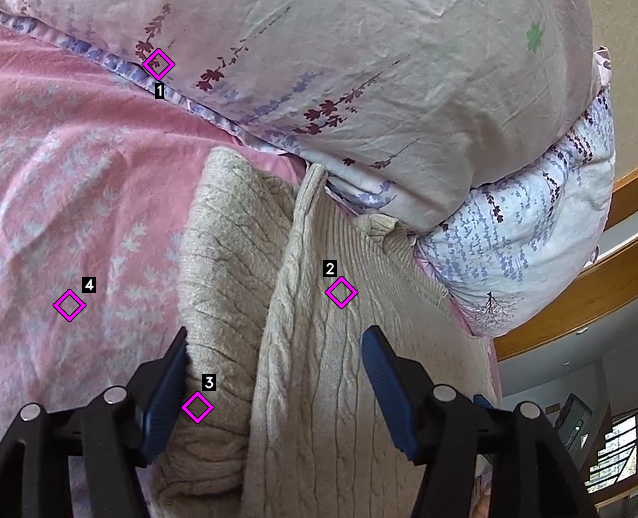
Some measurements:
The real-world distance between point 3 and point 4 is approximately six centimetres.
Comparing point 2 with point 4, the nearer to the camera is point 4.
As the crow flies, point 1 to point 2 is sixteen centimetres.
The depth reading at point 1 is twelve centimetres.
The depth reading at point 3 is nine centimetres.
